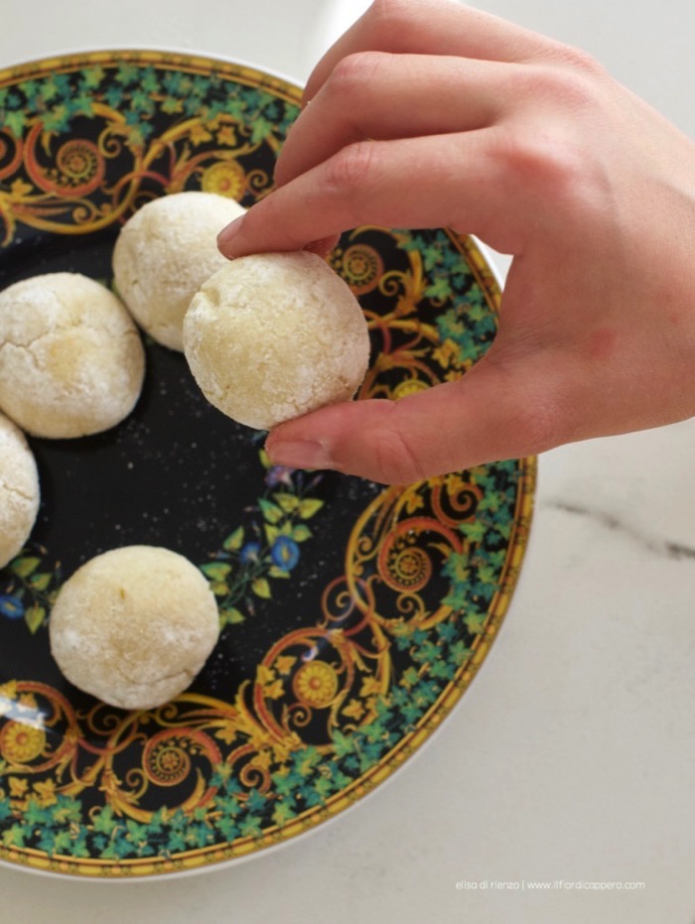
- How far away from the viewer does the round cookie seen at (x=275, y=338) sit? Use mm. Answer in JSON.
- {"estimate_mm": 260}
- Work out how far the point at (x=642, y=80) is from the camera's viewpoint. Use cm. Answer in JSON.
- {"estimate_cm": 35.7}
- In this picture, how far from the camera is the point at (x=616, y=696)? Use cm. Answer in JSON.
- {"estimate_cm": 34.5}
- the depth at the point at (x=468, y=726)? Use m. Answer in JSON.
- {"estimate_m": 0.339}
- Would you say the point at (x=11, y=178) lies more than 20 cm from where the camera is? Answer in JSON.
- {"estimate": true}
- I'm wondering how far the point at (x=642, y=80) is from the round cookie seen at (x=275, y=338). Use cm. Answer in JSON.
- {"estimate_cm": 16.6}
